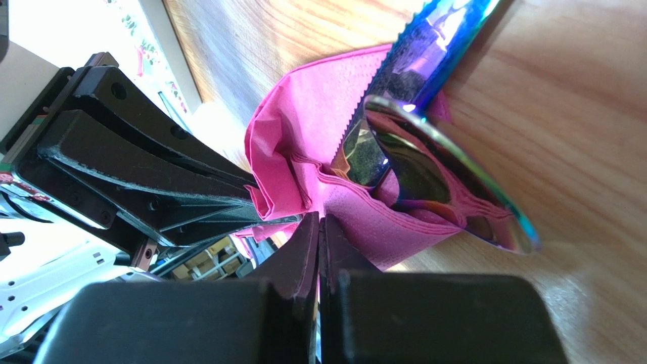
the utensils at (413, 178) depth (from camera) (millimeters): 87
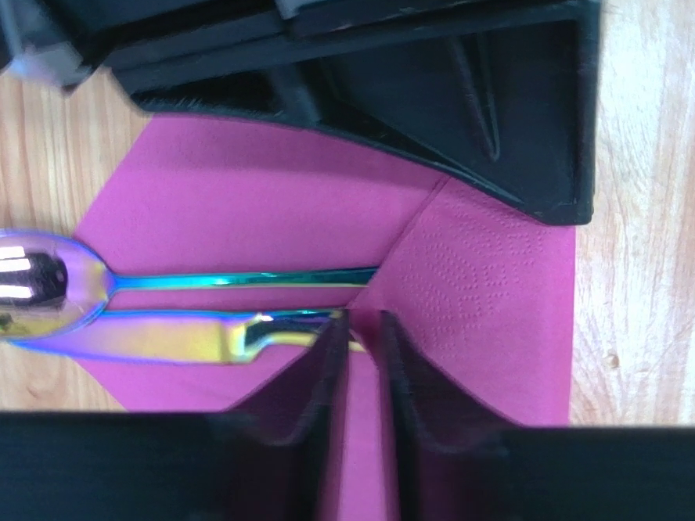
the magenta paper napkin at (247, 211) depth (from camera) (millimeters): 175
